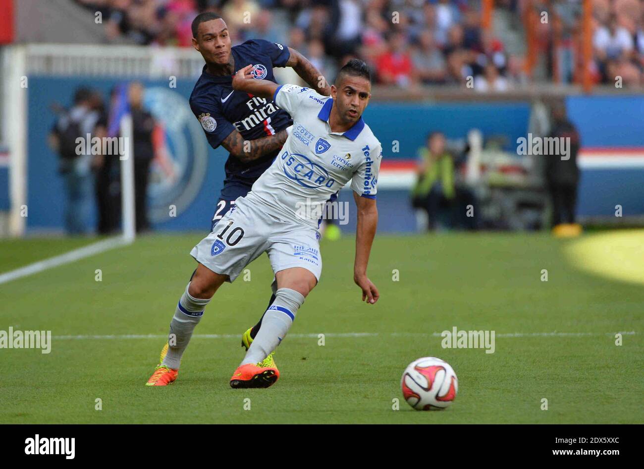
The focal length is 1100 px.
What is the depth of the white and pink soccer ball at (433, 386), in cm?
605.1
